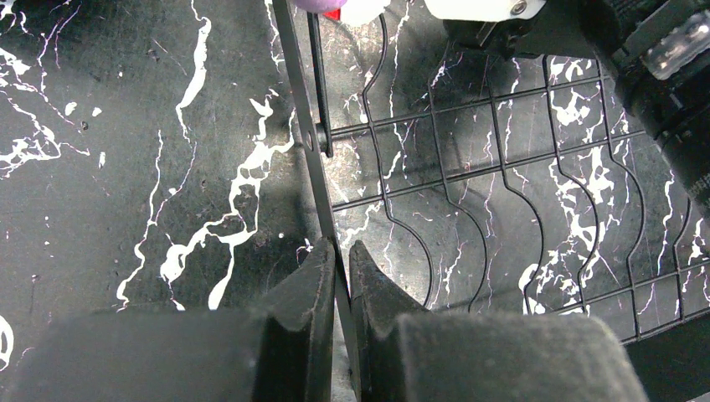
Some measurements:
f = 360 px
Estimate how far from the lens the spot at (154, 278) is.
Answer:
It's 19.0 cm away.
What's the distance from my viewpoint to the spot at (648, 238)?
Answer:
Its depth is about 25.0 cm.
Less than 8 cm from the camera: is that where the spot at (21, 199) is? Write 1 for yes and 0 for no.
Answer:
0
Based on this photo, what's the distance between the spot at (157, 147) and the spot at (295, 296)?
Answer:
That's roughly 14.1 cm.
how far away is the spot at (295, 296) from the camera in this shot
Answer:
I'd say 8.8 cm.
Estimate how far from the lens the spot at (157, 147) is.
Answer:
Its depth is about 18.7 cm.
